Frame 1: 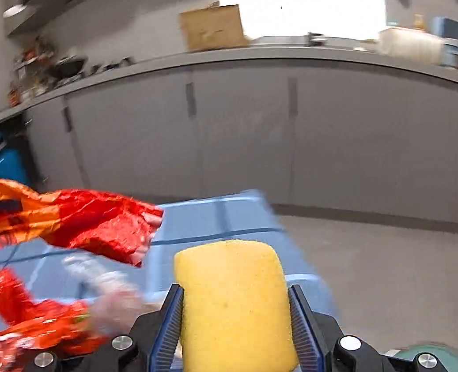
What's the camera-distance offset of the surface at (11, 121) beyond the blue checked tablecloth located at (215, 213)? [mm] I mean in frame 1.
It's 1011 millimeters deeper.
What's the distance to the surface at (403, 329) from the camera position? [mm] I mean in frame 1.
It's roughly 666 millimeters from the lens.
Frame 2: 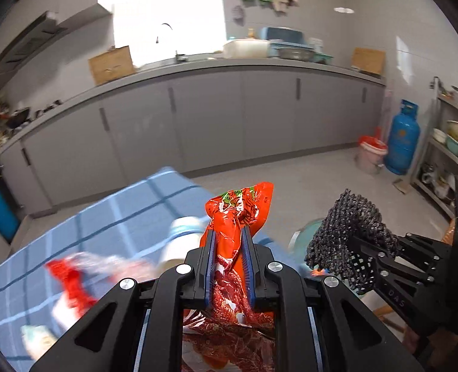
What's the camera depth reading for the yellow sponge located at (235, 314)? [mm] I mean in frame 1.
102 millimeters from the camera.
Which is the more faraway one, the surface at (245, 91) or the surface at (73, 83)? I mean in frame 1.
The surface at (73, 83).
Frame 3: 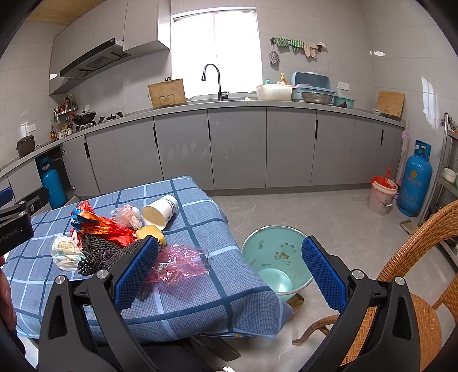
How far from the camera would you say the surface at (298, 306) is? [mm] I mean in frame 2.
53 millimeters, roughly.
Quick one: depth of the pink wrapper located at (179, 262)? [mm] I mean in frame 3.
Roughly 265 millimeters.
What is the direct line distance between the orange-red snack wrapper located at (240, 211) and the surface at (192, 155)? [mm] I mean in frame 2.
About 1098 millimeters apart.
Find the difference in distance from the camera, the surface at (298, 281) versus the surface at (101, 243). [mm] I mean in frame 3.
Estimated 236 millimeters.
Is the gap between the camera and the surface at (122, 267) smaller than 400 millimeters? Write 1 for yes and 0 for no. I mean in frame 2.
1
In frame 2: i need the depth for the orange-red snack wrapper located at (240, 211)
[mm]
That's 141 millimeters.
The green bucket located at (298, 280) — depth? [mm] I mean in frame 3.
The green bucket located at (298, 280) sits about 510 millimeters away.
